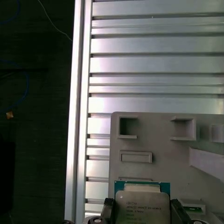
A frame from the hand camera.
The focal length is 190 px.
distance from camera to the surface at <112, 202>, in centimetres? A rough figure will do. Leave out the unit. 12
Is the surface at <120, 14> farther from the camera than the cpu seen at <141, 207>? yes
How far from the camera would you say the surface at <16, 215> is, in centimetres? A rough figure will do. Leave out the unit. 114
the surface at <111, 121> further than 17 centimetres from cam yes
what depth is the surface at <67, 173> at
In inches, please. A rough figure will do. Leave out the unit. 14
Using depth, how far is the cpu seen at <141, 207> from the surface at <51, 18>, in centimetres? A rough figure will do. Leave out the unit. 140
